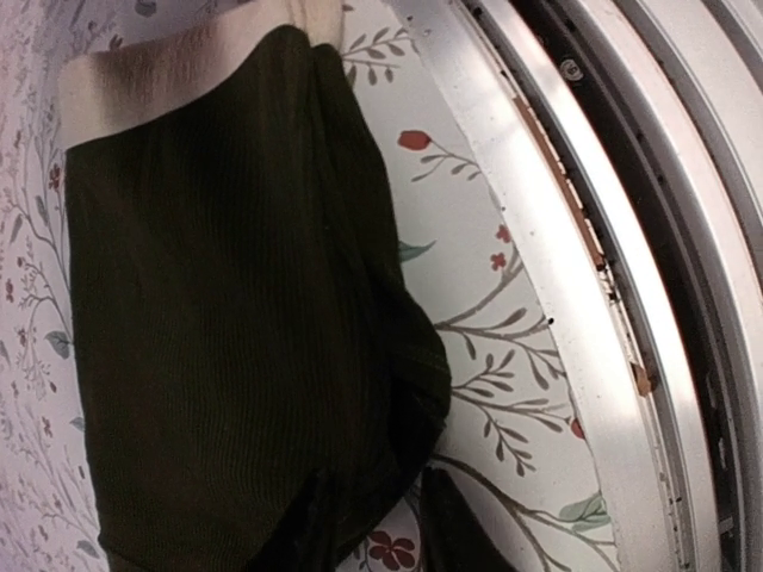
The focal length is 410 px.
Is the underwear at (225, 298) inside 4 centimetres of the manipulator's finger tips? Yes or no?
No.
